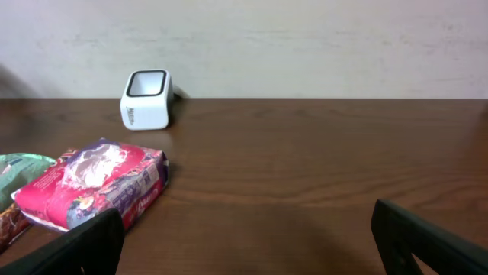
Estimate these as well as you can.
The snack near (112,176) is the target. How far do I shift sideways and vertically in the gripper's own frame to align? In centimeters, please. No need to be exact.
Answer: 15 centimeters left, 9 centimeters down
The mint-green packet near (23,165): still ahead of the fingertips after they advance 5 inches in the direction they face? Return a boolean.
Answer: true
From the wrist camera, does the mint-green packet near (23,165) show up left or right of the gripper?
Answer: left
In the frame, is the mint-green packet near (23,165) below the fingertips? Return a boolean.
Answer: false
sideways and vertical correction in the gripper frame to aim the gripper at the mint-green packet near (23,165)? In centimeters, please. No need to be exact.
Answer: 30 centimeters left, 10 centimeters down
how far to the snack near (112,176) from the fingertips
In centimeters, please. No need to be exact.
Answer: 24 centimeters
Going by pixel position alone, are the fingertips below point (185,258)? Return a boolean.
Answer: false
